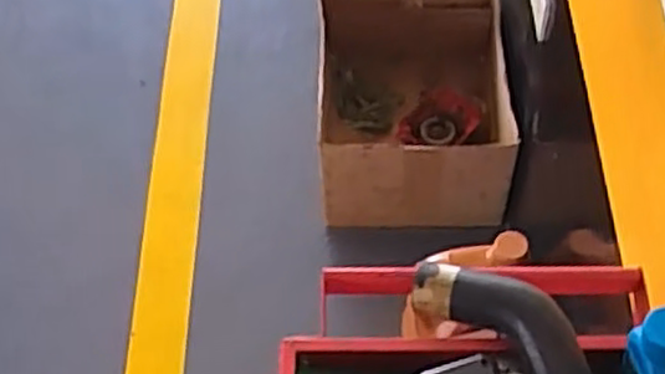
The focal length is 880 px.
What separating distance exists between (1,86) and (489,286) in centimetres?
175.1

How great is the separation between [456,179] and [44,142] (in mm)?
1021

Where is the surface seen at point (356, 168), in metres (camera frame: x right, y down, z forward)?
(0.042, -0.032, 1.548)

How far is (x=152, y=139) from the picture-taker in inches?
77.29

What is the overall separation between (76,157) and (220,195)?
0.448 meters

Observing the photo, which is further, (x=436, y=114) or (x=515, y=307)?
(x=436, y=114)

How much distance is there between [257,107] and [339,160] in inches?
16.37

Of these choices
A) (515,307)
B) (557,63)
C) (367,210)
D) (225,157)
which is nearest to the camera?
(515,307)

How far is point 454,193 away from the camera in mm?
1583

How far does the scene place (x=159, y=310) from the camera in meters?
1.842

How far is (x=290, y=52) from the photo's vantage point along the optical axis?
1.950 m

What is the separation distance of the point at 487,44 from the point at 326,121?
0.368m

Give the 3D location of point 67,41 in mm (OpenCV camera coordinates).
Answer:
(-616, -335, 2119)

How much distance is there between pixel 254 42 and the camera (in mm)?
2021

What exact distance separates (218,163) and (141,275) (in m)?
0.292

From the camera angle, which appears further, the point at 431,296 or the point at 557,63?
the point at 557,63

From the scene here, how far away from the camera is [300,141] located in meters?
1.821

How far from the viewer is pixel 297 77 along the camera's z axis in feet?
6.194

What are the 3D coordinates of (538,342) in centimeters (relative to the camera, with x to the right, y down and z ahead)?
(16.2, 12.1, 67.8)

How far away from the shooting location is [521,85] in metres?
1.510

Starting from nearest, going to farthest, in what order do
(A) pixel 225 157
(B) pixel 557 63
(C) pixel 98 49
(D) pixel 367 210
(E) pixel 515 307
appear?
1. (E) pixel 515 307
2. (B) pixel 557 63
3. (D) pixel 367 210
4. (A) pixel 225 157
5. (C) pixel 98 49

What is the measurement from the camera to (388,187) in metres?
1.569

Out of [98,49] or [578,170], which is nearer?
[578,170]
